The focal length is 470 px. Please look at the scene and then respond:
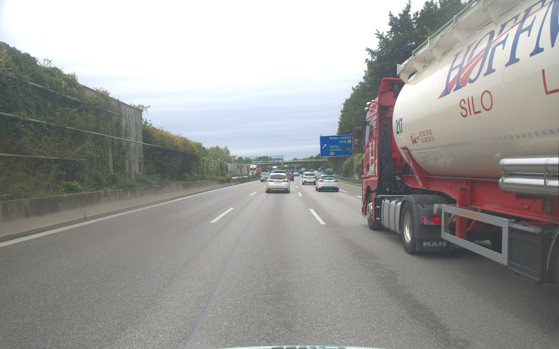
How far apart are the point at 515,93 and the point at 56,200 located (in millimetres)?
12309

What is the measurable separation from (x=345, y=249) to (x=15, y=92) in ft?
31.8

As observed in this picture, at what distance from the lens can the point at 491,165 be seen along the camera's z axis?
6.61 meters

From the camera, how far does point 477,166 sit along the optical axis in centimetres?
706

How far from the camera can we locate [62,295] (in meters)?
5.94

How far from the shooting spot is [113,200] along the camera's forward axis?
17.8 metres

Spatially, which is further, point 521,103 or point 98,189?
point 98,189

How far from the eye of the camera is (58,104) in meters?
15.0

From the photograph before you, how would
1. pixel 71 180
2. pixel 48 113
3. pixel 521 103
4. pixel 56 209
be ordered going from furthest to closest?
pixel 71 180 → pixel 48 113 → pixel 56 209 → pixel 521 103

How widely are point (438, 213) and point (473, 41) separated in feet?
8.60

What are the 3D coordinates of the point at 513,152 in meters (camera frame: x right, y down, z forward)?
(2.77, -0.22, 5.70)

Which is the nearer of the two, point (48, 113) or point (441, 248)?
point (441, 248)

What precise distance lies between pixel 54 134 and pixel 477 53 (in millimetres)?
13140

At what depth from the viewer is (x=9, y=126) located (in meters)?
12.5

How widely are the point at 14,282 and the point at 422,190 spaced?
894cm

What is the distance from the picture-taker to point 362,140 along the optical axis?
13.1 metres

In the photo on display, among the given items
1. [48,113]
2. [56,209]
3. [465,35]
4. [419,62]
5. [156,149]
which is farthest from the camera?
[156,149]

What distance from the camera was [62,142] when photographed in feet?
50.2

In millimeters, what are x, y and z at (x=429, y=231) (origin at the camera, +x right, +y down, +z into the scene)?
(2549, 1004, 8268)

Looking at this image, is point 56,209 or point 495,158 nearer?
point 495,158

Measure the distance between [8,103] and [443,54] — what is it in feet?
35.6

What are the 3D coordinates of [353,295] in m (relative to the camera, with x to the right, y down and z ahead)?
(0.87, 1.48, 5.91)

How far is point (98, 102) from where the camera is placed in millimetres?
17916
